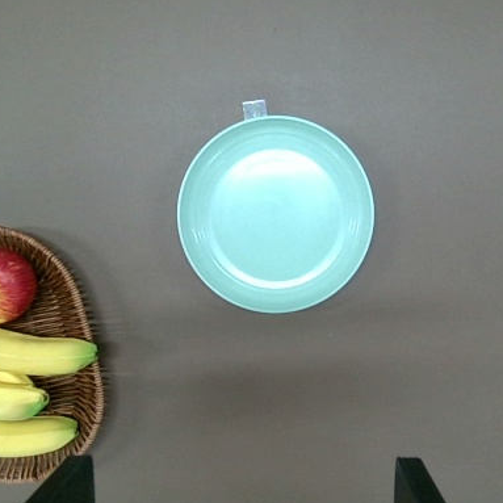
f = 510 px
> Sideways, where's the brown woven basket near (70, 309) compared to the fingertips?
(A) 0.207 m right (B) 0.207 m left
(B) 0.207 m left
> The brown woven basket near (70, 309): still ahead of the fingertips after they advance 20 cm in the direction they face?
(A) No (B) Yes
(B) Yes
